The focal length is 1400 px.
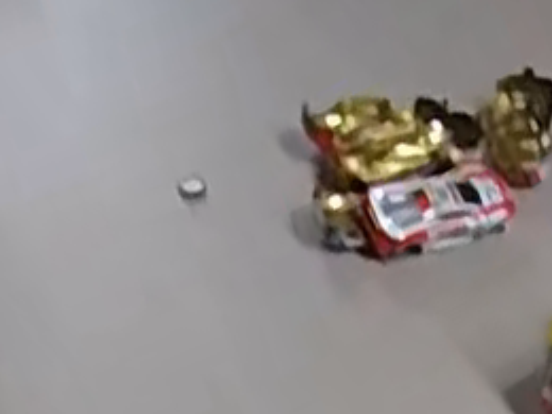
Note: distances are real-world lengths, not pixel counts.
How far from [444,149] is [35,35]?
0.240 m

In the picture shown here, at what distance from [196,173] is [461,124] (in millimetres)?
111

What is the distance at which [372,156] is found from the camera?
1.876 ft

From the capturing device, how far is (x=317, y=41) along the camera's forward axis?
0.688 metres

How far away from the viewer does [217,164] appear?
580 mm

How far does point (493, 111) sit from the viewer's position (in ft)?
1.976

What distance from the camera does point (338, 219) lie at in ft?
1.760

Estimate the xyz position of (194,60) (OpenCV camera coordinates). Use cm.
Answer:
(-3.8, -6.8, 66.2)

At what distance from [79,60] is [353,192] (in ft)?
0.644

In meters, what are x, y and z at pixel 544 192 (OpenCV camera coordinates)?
(0.109, -0.006, 0.561)

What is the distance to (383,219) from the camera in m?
0.520

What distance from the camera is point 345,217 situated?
537 mm

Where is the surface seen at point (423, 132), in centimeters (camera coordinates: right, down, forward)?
(6.1, -3.1, 58.1)

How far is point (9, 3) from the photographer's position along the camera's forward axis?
2.390ft

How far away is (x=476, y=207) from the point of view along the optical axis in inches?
20.84
